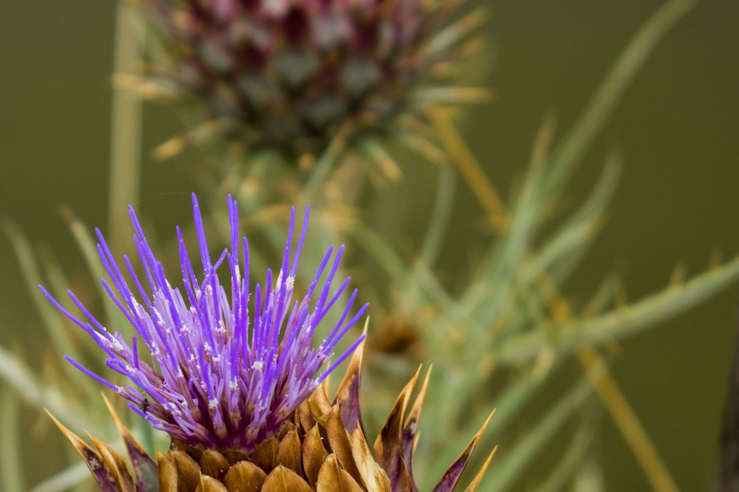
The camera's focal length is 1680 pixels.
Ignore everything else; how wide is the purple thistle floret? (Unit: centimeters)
Roughly 3.7 cm.
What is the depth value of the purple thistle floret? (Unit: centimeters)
20.9 cm, roughly.
